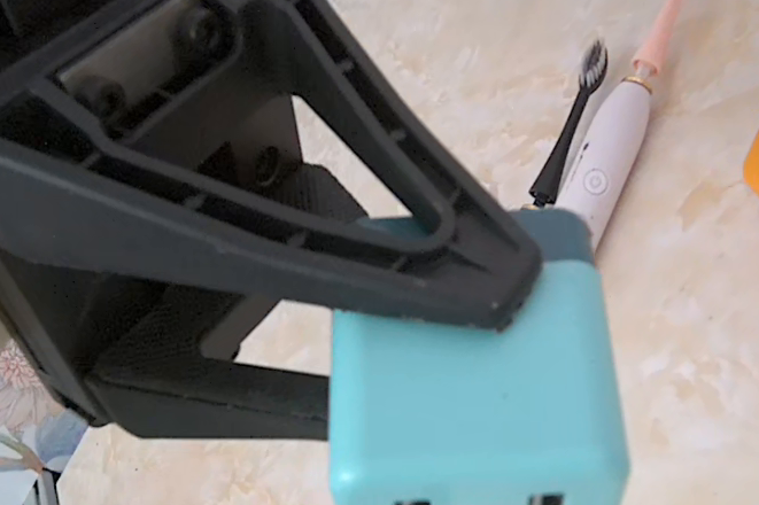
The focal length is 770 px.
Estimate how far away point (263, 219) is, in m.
0.10
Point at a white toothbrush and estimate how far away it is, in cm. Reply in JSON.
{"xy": [598, 166], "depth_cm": 32.8}
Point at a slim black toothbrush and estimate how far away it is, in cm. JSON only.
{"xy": [598, 56], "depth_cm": 35.8}
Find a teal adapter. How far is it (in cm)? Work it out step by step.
Location: (475, 425)
Endpoints: (330, 413), (614, 369)
Span in pixels = √((614 - 330)² + (413 - 369)²) = 287 px
Physical span ≈ 3.8 cm
Distance = focal length × physical span / span in pixels = 770 × 3.8 / 287 = 10.2 cm
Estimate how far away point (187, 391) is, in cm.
13.9
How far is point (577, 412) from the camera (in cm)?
9.8
